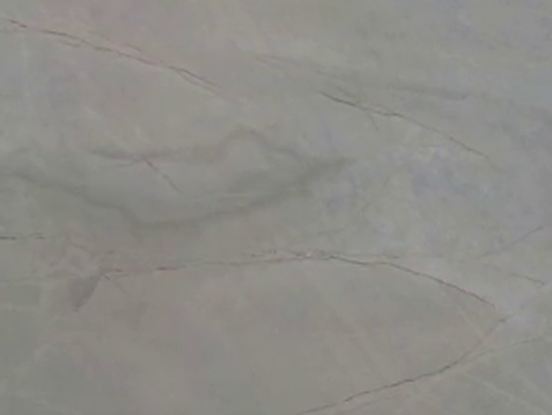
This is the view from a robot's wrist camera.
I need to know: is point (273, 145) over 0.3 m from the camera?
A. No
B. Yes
A

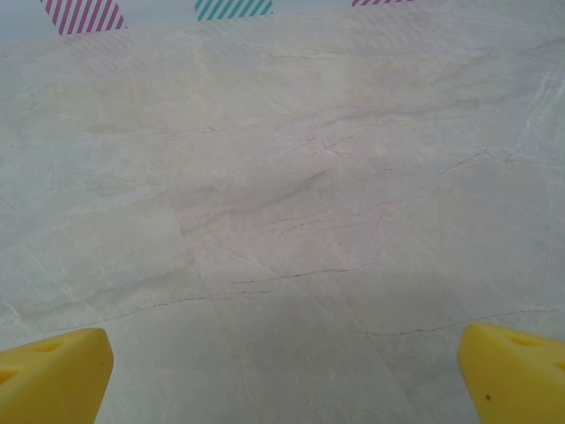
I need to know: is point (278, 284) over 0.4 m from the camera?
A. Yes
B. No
B

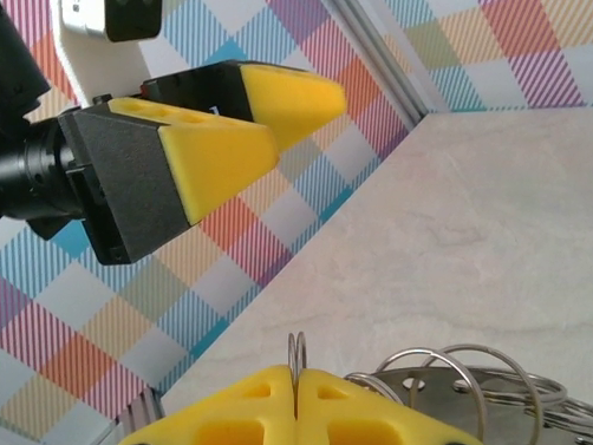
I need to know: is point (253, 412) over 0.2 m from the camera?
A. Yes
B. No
B

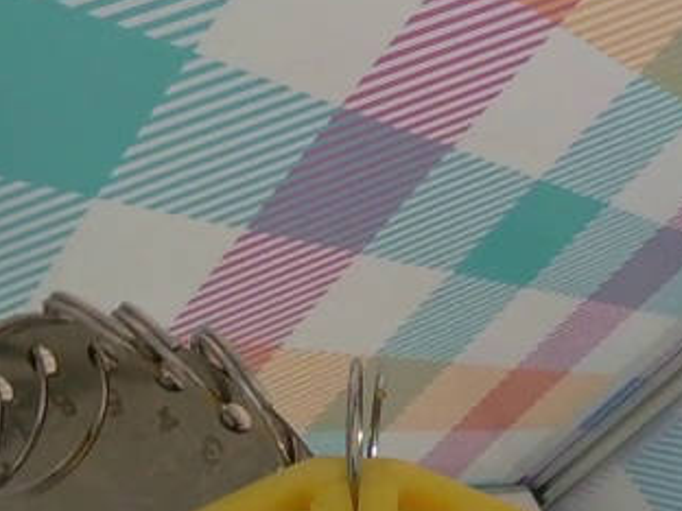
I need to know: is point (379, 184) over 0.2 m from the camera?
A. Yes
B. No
A

